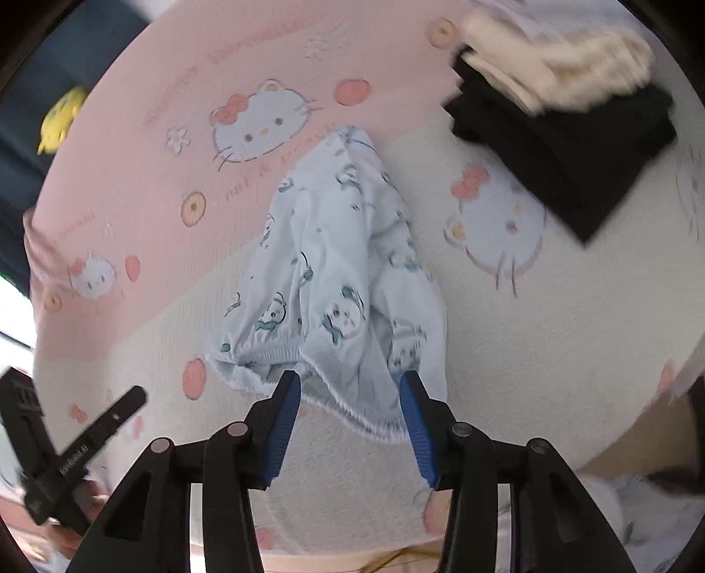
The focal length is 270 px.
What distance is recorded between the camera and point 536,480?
1.84 inches

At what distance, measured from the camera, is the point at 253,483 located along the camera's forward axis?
0.184ft

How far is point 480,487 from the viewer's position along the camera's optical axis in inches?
1.93

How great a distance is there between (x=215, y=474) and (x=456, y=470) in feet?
0.204

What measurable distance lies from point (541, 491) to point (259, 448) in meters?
0.078

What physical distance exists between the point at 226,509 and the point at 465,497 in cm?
5.4

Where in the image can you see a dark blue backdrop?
(88, 57)

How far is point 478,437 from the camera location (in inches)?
2.66

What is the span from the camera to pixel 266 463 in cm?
6.2

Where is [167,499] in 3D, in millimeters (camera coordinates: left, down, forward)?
(46, 49, 41)

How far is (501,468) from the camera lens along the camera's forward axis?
5.5 cm

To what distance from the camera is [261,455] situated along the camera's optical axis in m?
0.064

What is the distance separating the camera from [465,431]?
7.2 centimetres

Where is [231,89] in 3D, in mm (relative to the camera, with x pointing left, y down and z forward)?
(215, -380, 339)

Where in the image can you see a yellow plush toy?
(62,117)
